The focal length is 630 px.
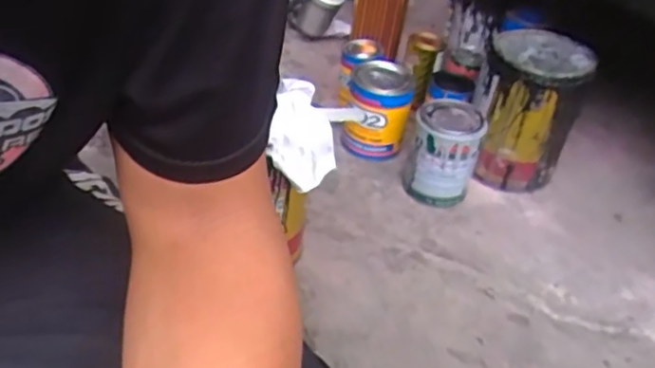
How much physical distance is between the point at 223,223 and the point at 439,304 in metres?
0.544

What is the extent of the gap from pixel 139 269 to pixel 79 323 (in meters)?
0.062

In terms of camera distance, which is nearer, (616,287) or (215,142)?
(215,142)

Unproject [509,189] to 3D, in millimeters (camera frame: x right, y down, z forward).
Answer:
(294, 8, 1016)

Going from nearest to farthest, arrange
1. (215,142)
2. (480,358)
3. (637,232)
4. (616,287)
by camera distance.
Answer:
1. (215,142)
2. (480,358)
3. (616,287)
4. (637,232)

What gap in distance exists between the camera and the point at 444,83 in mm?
1013

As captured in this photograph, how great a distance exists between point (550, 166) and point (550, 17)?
0.828 feet

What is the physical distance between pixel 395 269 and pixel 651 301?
355 mm

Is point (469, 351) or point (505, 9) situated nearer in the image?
point (469, 351)

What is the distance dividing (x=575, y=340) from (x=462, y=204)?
262mm

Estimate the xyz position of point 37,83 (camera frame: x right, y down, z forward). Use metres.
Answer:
(-0.119, -0.041, 0.257)

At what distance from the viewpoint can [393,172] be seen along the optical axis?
1043 millimetres

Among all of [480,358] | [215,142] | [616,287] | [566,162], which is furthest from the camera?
[566,162]

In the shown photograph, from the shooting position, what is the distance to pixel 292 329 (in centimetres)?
32.2

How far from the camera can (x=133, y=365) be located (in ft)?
1.004

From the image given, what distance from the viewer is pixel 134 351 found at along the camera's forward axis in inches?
12.20

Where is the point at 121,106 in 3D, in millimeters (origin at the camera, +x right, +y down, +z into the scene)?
(-95, -36, 289)

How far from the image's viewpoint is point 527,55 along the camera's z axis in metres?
0.966

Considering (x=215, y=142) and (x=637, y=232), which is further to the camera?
(x=637, y=232)

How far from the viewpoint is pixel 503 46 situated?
95.4cm

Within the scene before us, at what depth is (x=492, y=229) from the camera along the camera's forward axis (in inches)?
37.03

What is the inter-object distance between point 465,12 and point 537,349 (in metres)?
0.667

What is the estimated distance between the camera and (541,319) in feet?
2.673
